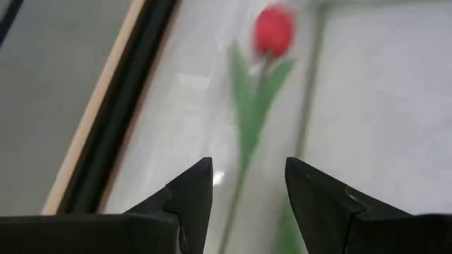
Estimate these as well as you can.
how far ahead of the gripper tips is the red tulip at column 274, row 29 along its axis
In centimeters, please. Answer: 11.4
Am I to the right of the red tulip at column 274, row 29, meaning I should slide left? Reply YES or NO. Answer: NO
